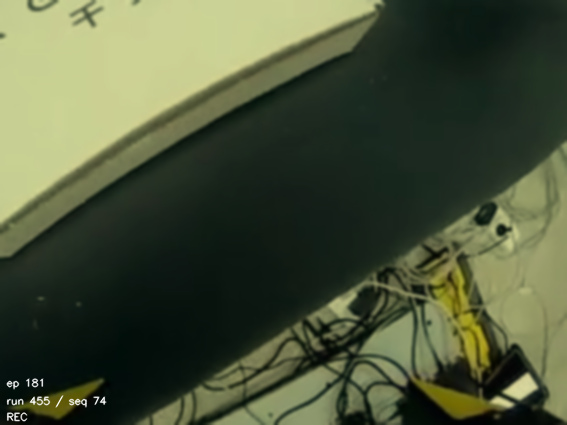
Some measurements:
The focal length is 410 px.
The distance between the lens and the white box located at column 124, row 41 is 134 millimetres.
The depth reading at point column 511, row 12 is 226 millimetres.
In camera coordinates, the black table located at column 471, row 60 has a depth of 211 millimetres.
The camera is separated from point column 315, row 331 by 867 millimetres.
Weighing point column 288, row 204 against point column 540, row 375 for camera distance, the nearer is point column 288, row 204.
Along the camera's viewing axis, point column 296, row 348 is 858 millimetres out.
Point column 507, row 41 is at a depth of 221 millimetres.
